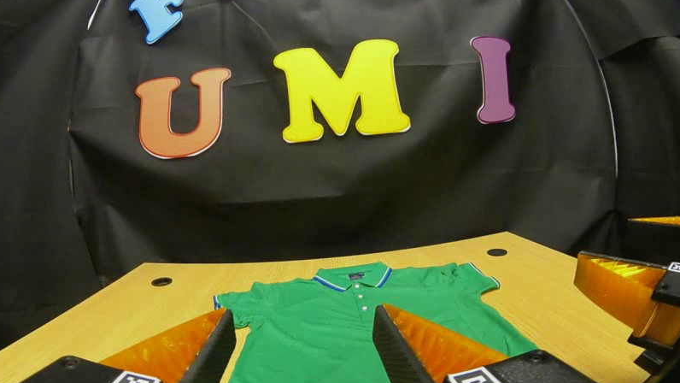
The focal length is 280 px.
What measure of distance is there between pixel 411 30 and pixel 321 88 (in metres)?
0.321

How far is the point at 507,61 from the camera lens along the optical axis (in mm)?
591

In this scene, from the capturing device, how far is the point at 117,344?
0.831 ft

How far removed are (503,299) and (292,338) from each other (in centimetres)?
35.7

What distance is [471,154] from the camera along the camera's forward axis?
69.2cm

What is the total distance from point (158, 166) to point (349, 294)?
0.639 m

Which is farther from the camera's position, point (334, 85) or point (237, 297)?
point (334, 85)

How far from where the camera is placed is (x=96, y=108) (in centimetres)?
56.4

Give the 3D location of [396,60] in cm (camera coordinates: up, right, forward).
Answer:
(38.9, 16.2, 64.0)

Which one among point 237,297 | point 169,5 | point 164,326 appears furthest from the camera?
point 169,5

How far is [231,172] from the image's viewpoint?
700 mm

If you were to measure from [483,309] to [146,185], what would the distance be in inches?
34.80

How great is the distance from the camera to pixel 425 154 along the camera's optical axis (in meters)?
0.697

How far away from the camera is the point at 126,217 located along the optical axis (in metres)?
0.659

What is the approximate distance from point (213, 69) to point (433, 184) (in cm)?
73.1

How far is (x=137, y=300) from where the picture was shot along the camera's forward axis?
16.27 inches

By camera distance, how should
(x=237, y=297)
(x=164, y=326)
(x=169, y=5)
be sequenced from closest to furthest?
(x=164, y=326) → (x=237, y=297) → (x=169, y=5)

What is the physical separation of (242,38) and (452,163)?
726 millimetres

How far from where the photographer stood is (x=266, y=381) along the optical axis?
25.1 centimetres

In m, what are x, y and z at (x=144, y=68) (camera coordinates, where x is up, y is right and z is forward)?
(0.447, -0.602, 0.621)

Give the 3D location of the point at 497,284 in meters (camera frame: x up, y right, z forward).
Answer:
(-0.193, 0.299, 0.423)

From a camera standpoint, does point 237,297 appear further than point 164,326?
Yes
